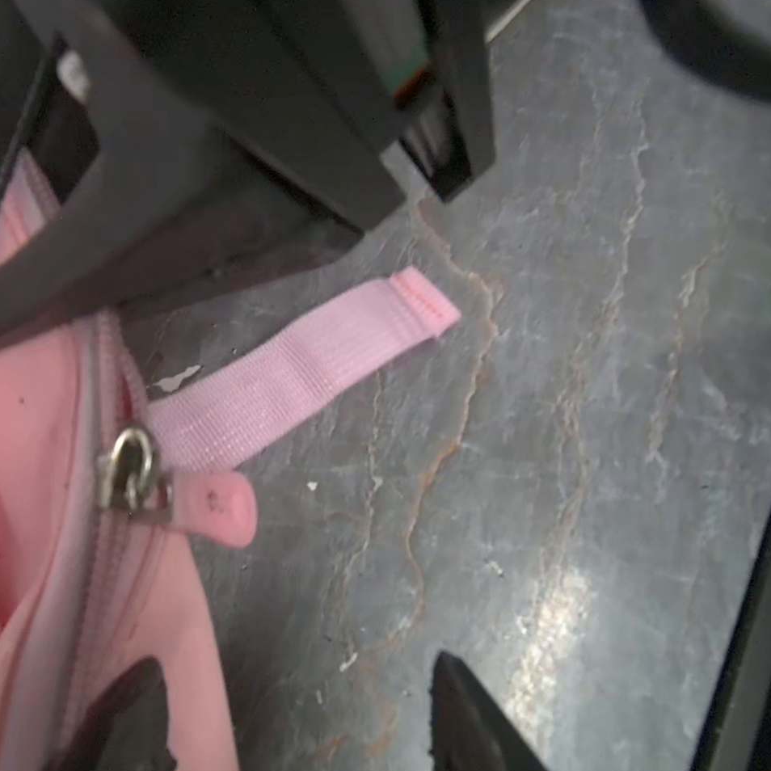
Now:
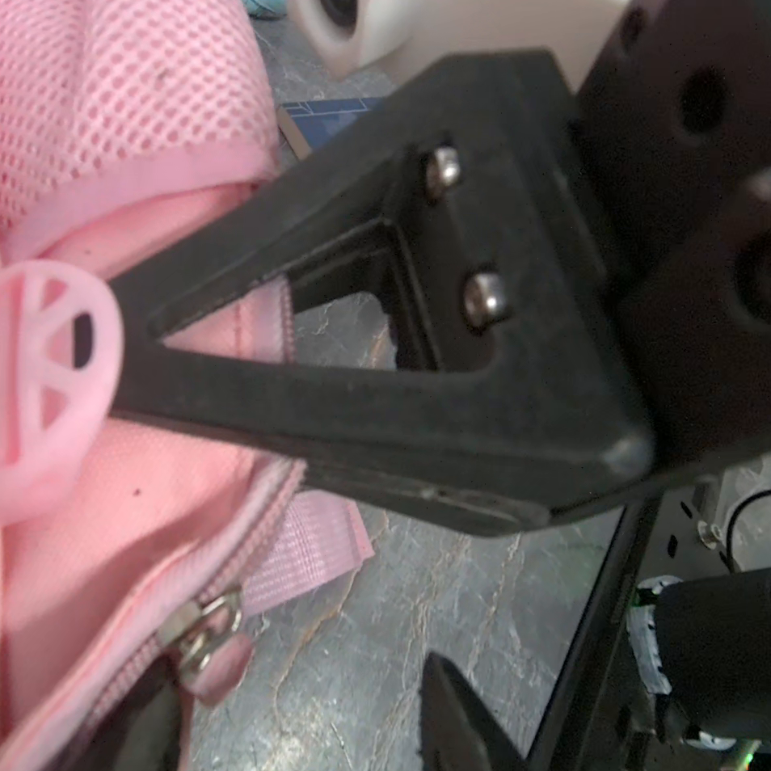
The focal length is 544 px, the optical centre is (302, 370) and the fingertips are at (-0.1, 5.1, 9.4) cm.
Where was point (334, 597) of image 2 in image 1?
[450, 431]
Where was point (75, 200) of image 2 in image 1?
out of view
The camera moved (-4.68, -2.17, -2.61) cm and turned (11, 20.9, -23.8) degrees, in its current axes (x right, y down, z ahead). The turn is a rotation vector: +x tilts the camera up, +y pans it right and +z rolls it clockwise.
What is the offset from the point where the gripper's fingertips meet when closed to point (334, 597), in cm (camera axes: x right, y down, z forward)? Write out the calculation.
In image 1: (450, 431)
Lens distortion: small
Without the rotation = (450, 431) rotated by (-11, -20.9, 23.8) degrees = (195, 551)
Parallax in x = 195 - 334 = -139 px
Pixels from centre = 195 - 302 = -107 px
Depth = (focal length × move right - pixels from centre × move ahead) / parallax = (544 × (-4.68) - (-107) × (-2.61)) / (-139) = (-2545.92 - 279.27) / (-139) = -2825.19 / (-139) = 20.3 cm
Right of the camera ≈ 1.2 cm
Down from the camera ≈ 7.9 cm
Offset = (right, down, depth) - fingertips = (1.2, 7.9, 20.3) - (-0.1, 5.1, 9.4) = (1.3, 2.8, 10.9) cm
Would the fingertips close on that exact spot? no
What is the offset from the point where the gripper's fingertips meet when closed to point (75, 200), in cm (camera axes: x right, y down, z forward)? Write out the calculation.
In image 1: out of view, so can't triangulate
Depth ≈ 9.4 cm
Right of the camera = (x - centre x) × depth / focal length = (75 - 302) × 9.4 / 544 = -3.9 cm
Down from the camera = (y - centre y) × depth / focal length = (200 - 370) × 9.4 / 544 = -2.9 cm
Offset = (right, down, depth) - fingertips = (-3.9, -2.9, 9.4) - (-0.1, 5.1, 9.4) = (-3.8, -8.0, 0.0) cm
Would the fingertips close on that exact spot? no
